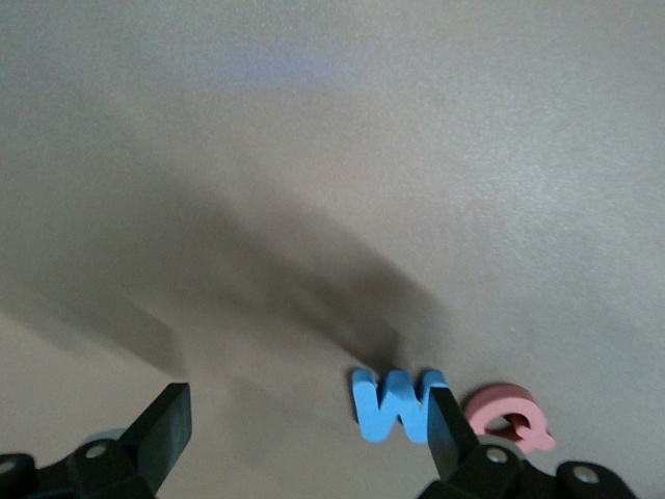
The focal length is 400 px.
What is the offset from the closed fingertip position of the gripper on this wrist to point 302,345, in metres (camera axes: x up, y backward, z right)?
(0.025, 0.002, -0.003)

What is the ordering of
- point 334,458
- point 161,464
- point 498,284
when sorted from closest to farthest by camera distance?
point 161,464
point 498,284
point 334,458

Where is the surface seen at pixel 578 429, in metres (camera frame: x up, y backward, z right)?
(-0.077, -0.175, 0.106)

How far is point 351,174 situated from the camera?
0.137m

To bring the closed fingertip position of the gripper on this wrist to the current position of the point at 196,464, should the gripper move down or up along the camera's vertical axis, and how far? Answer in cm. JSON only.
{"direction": "down", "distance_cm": 3.6}

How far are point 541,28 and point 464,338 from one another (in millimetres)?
109

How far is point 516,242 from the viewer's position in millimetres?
145

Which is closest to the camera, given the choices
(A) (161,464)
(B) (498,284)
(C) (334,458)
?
(A) (161,464)

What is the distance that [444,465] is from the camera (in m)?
0.126

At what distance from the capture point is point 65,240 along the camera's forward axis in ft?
0.484

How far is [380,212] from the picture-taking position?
0.142 meters

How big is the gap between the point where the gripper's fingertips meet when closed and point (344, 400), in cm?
1.6

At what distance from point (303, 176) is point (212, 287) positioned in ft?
0.183

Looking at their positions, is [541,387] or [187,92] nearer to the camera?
[187,92]

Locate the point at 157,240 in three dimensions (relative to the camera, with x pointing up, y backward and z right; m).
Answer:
(0.005, -0.147, -0.065)

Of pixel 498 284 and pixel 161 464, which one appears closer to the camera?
pixel 161 464

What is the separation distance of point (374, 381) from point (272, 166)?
0.095m

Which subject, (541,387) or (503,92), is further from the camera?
(541,387)

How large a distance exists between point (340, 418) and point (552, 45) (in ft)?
0.522

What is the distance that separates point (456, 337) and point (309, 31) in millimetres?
121

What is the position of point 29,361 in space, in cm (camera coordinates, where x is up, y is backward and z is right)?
(-4.5, -16.7, -12.8)

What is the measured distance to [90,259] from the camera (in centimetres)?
15.0

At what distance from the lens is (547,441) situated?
169mm

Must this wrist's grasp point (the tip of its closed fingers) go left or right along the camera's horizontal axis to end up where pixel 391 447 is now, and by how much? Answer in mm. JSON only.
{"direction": "right", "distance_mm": 35}

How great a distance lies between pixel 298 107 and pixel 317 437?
0.138 meters

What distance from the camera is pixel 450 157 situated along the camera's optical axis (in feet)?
0.442

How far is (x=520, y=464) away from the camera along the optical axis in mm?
101
